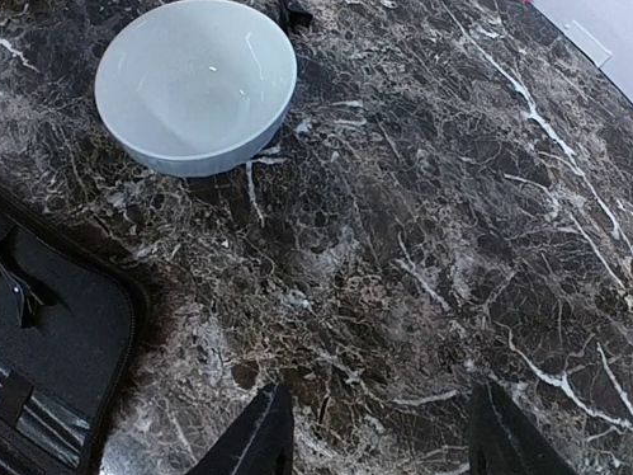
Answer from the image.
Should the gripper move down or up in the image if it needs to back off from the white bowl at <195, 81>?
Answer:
down
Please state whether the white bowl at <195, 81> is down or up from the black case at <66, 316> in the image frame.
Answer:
up
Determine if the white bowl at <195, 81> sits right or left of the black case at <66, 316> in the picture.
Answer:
right
